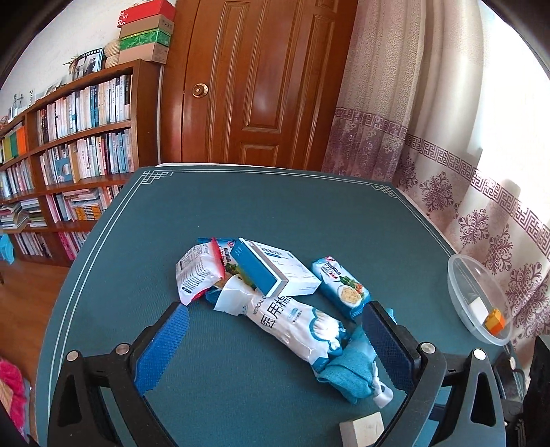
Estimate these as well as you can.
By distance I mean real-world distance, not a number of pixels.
For the log: distance between the spot at pixel (296, 90) and the spot at pixel (224, 169)?
0.644 meters
For the log: distance between the spot at pixel (252, 134) and the spot at pixel (324, 146)?
0.375 meters
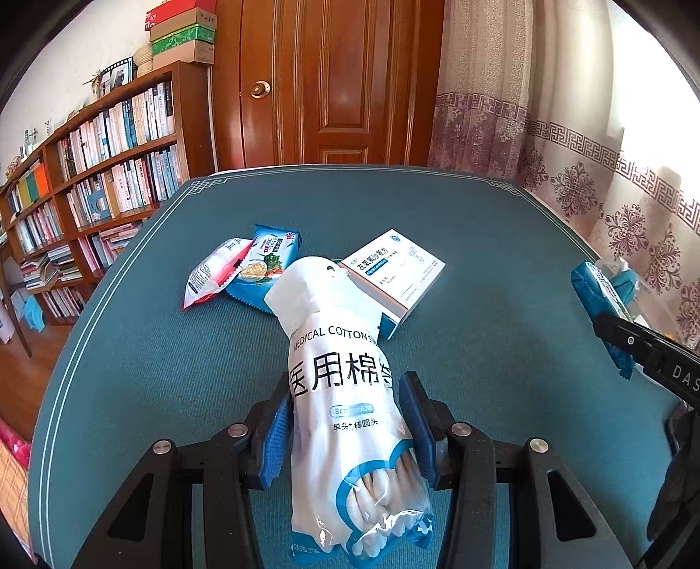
For the log: distance between the spot at pixel (174, 289) and the spot at pixel (437, 138)?
0.866 meters
For the log: distance between the spot at pixel (450, 427) and the spot at pixel (180, 207)?
0.474 meters
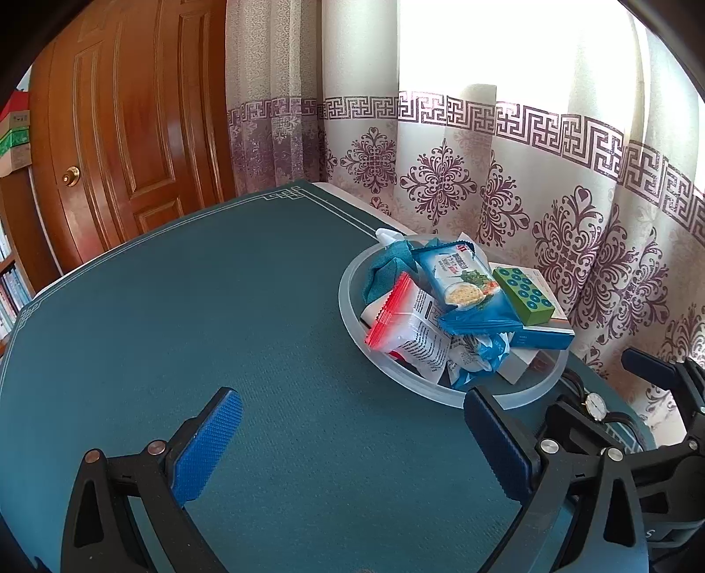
For the log: distance between the spot at pixel (563, 235) and the spot at pixel (363, 306)?
0.215 meters
For the log: distance between the spot at pixel (502, 496) and the spot at pixel (198, 362)?
0.269 meters
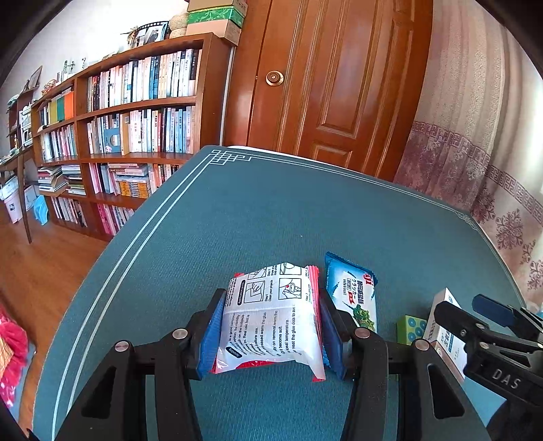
For the log: distance between the spot at pixel (245, 403) and the spot at pixel (117, 269)?
0.160 meters
For the log: distance between the spot at pixel (352, 303) and the spot at pixel (226, 254)?
0.122 meters
